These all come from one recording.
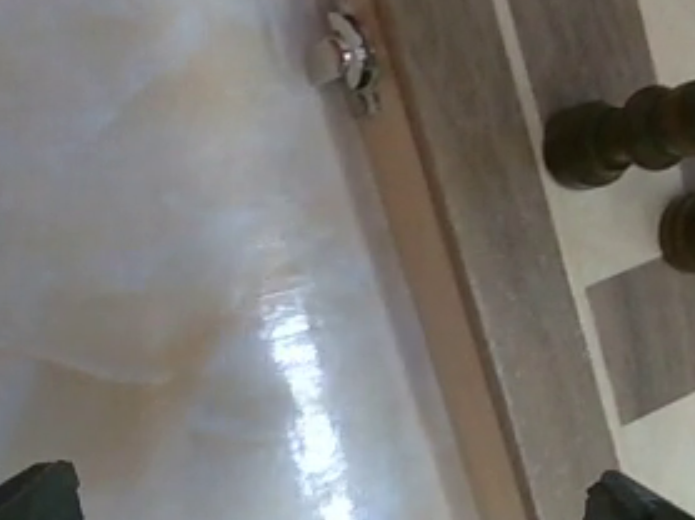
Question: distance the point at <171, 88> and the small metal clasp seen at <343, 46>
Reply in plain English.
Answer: roughly 1.3 in

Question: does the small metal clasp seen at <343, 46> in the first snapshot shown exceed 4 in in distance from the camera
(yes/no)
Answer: Yes

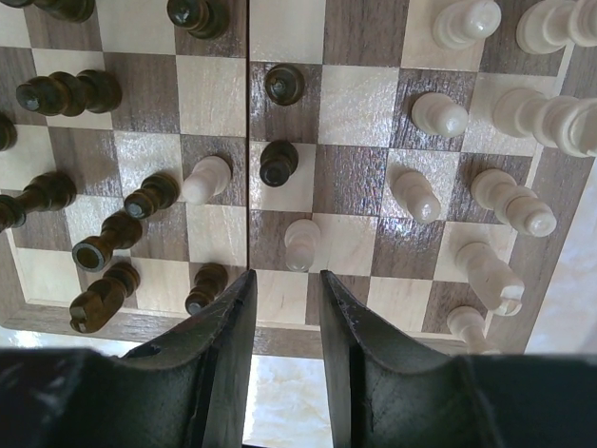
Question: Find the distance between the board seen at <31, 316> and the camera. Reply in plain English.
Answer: 8.0 in from the camera.

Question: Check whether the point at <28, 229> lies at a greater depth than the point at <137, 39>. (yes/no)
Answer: Yes

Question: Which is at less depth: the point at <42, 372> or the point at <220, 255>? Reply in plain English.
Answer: Closer: the point at <42, 372>

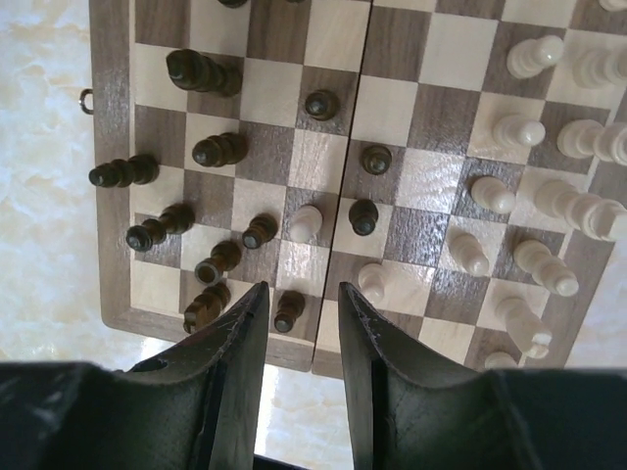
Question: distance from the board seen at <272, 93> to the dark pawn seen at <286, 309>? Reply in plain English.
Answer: I'd say 4.5 in.

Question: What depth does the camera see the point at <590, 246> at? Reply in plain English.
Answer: About 7.8 in from the camera.

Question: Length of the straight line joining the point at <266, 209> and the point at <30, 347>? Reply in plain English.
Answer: approx 9.5 in

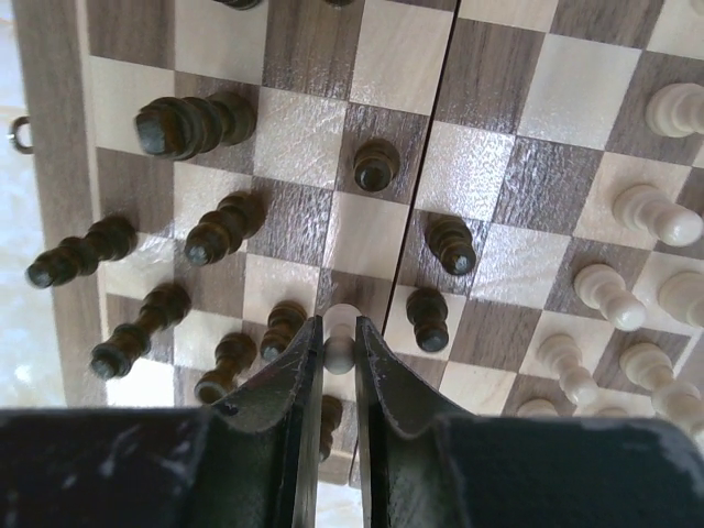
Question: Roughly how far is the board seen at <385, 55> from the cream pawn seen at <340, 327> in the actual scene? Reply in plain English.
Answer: I get 3.6 in.

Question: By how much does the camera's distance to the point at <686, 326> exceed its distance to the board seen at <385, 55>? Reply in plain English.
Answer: The gap is 1.1 in.

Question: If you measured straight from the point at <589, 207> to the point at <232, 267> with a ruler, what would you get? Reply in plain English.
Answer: Roughly 5.3 in.

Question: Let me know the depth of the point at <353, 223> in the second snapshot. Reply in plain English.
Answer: That's 6.6 in.

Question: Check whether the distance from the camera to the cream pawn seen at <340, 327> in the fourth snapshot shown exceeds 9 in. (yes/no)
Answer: No

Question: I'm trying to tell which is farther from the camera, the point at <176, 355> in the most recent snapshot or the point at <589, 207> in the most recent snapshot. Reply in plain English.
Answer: The point at <176, 355> in the most recent snapshot is more distant.

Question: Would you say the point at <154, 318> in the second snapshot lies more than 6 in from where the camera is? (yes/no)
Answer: Yes

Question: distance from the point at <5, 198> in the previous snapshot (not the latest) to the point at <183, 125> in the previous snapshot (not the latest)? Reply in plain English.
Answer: I get 6.3 in.

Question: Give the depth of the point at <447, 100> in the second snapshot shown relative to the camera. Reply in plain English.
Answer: It's roughly 5.1 in from the lens.

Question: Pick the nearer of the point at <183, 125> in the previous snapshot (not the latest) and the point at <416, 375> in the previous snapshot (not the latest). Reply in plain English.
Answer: The point at <416, 375> in the previous snapshot (not the latest), I think.

